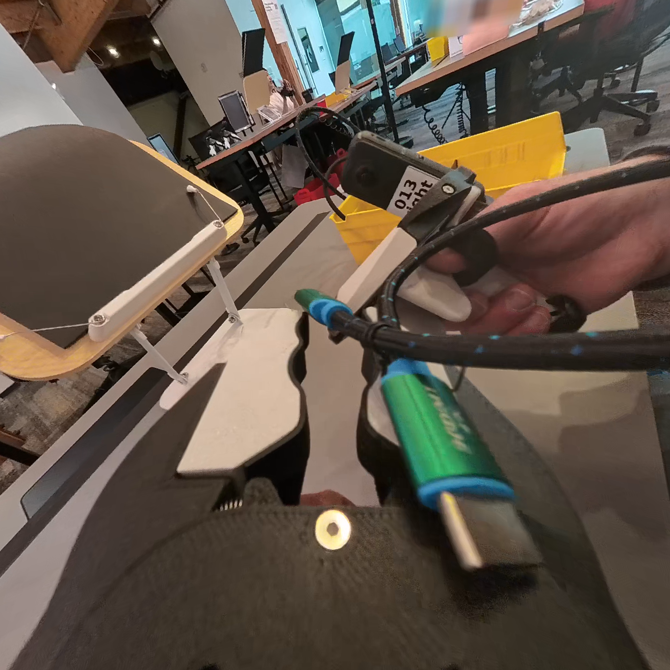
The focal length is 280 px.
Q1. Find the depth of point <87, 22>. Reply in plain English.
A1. Roughly 428.9 centimetres.

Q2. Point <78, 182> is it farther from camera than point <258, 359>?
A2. Yes.

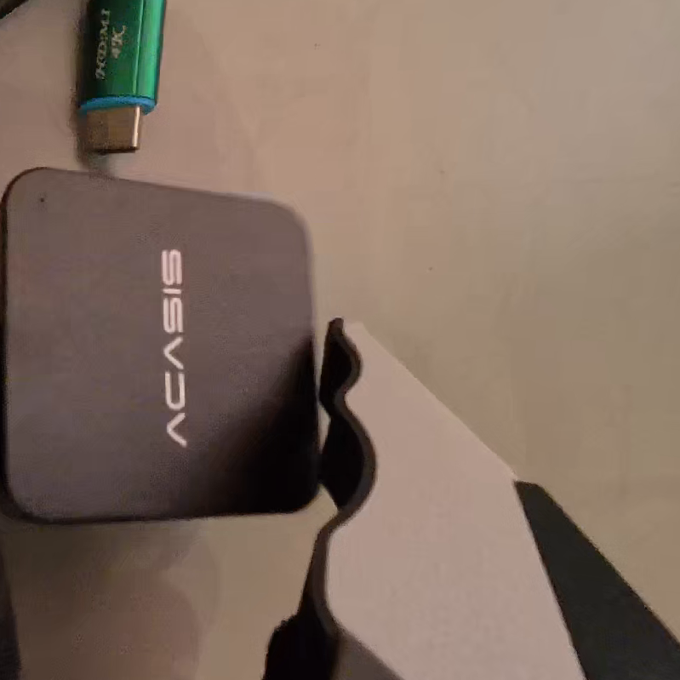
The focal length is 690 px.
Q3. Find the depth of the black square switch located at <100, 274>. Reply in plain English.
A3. Roughly 10.7 centimetres.

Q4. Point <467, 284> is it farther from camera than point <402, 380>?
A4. Yes.

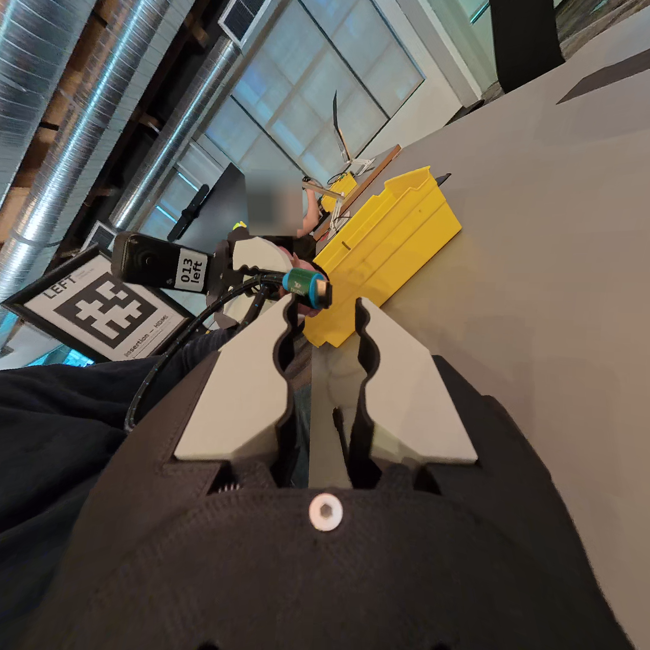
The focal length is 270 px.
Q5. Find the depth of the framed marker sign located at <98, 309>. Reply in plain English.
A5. Roughly 69.1 centimetres.

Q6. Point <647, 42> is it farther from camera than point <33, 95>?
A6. No.

